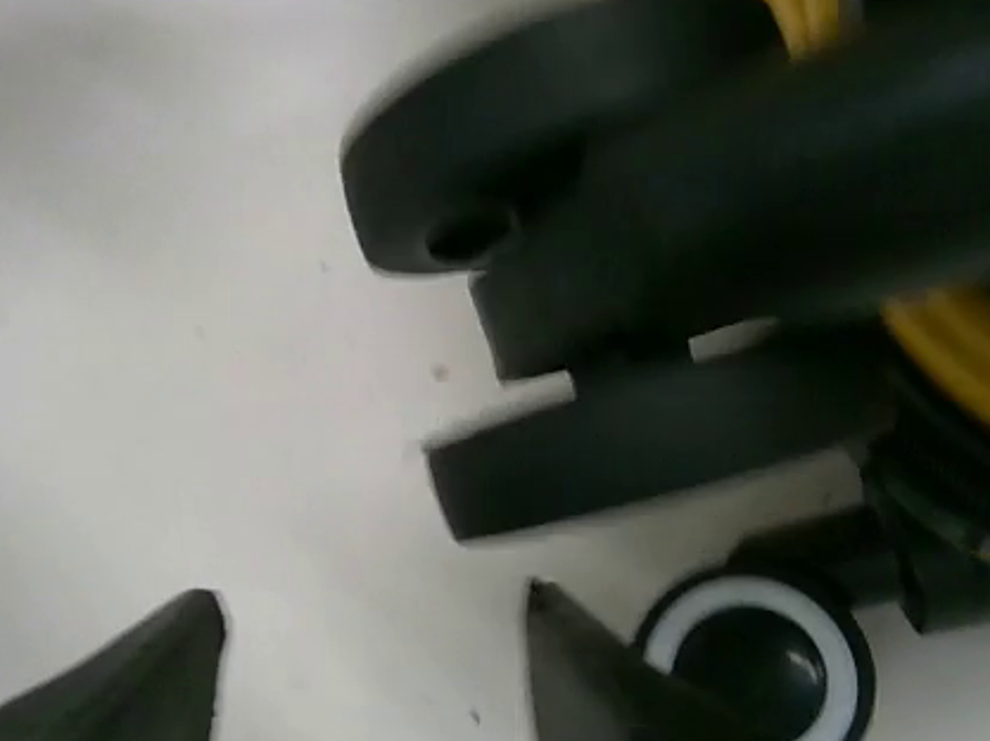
The caster wheel seen at (763, 642) lies ahead of the gripper tips, along the gripper axis, by 31 mm.
To center on the caster wheel seen at (763, 642), the arm must translate right.
